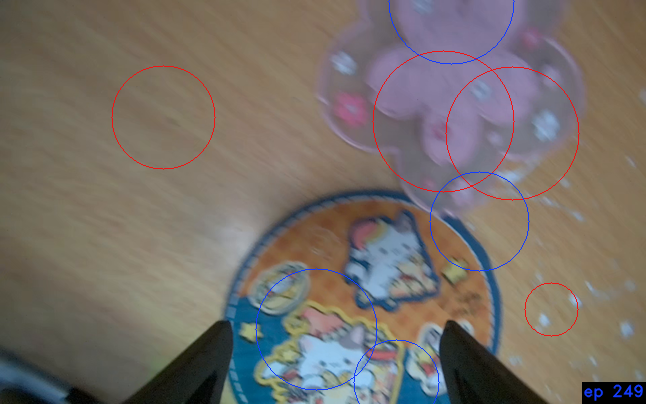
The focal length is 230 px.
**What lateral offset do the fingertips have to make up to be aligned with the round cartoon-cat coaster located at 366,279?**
right by 26 mm

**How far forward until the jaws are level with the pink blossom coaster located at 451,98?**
~83 mm

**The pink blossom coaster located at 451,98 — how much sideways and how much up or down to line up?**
right by 75 mm; up by 79 mm

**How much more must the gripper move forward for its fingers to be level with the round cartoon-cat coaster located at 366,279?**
~44 mm

